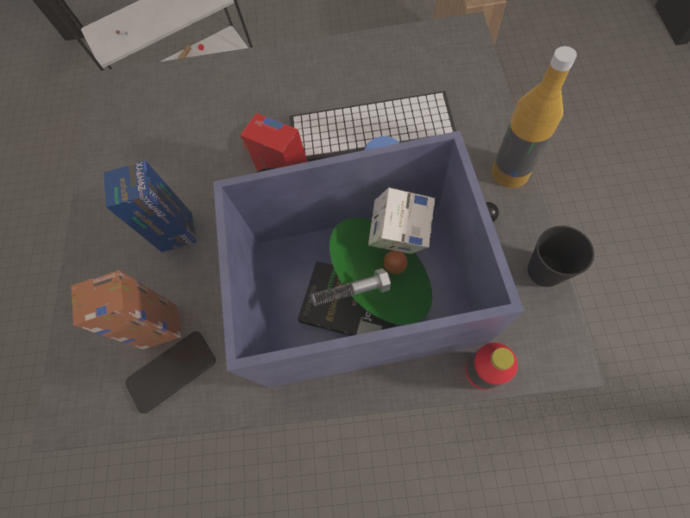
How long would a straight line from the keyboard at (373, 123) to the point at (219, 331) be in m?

approx. 0.549 m

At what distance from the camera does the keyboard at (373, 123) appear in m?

approx. 0.953 m

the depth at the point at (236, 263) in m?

approx. 0.679 m

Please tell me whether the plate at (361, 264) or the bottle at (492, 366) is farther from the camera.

the plate

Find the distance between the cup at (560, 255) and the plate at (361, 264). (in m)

approx. 0.370 m

